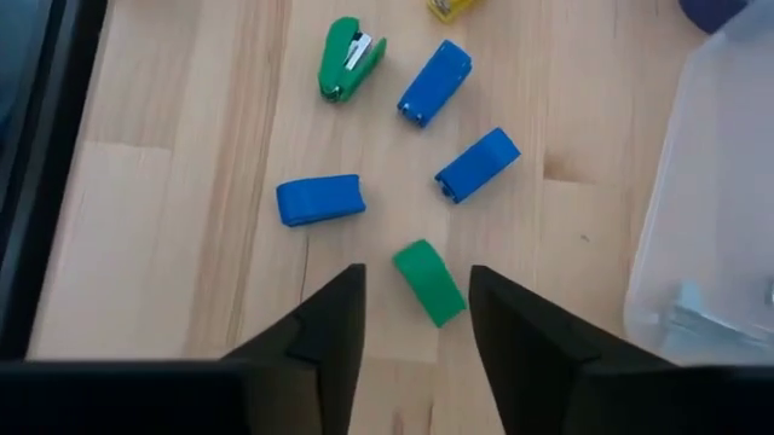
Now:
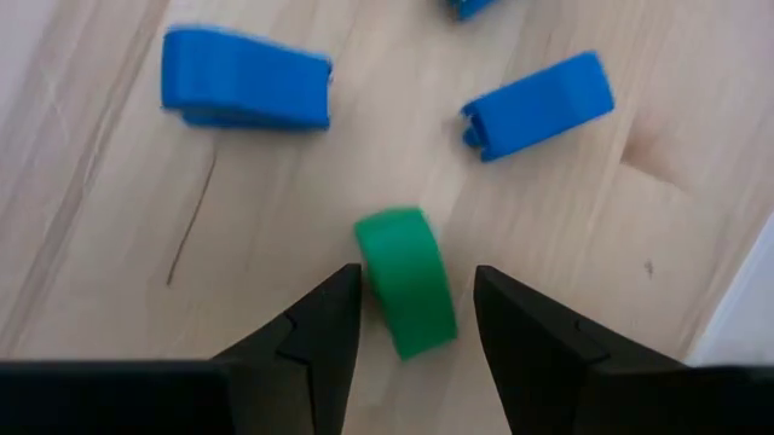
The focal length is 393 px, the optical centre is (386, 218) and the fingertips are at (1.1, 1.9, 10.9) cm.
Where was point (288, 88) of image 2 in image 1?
[341, 196]
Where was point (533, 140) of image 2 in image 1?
[478, 186]
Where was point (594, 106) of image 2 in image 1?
[507, 158]
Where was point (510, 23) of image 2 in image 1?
[452, 120]
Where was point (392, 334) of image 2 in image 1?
[429, 313]
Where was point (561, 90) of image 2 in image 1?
[486, 153]
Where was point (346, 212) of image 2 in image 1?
[385, 252]
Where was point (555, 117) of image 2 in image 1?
[486, 170]
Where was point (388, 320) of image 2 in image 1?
[424, 305]
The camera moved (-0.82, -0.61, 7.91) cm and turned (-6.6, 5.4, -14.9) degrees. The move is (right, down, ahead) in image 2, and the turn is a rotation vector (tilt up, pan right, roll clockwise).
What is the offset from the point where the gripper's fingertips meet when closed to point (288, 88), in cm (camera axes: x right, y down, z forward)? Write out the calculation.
In image 1: (341, 196)
Lens distortion: small
Corrected for the turn = (341, 196) rotated by (6.6, -5.4, 14.9) degrees = (316, 134)
Disparity in y = 134 - 88 = 46 px
Pixels from centre = 134 - 218 = -84 px
Depth = (focal length * move down - pixels from centre * move ahead) / disparity = (393 * (-0.61) - (-84) * 7.91) / 46 = (-239.73 - (-664.44)) / 46 = 424.71 / 46 = 9.2 cm
Right of the camera = (x - centre x) * depth / focal length = (288 - 386) * 9.2 / 393 = -2.3 cm
Down from the camera = (y - centre y) * depth / focal length = (88 - 218) * 9.2 / 393 = -3.0 cm
From the fingertips = (right, down, depth) - fingertips = (-2.3, -3.0, 9.2) - (1.1, 1.9, 10.9) = (-3.4, -4.9, -1.7) cm
Between the fingers? no
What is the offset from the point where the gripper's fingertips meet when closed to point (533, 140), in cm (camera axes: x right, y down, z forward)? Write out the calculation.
In image 1: (478, 186)
Lens distortion: small
Corrected for the turn = (478, 186) rotated by (6.6, -5.4, 14.9) degrees = (452, 161)
Disparity in x = 452 - 533 = -81 px
Pixels from centre = 452 - 386 = 66 px
Depth = (focal length * move right - pixels from centre * move ahead) / disparity = (393 * (-0.82) - 66 * 7.91) / (-81) = (-322.26 - 522.06) / (-81) = -844.32 / (-81) = 10.4 cm
Right of the camera = (x - centre x) * depth / focal length = (533 - 386) * 10.4 / 393 = 3.9 cm
Down from the camera = (y - centre y) * depth / focal length = (140 - 218) * 10.4 / 393 = -2.1 cm
From the fingertips = (right, down, depth) - fingertips = (3.9, -2.1, 10.4) - (1.1, 1.9, 10.9) = (2.8, -4.0, -0.5) cm
Between the fingers? no
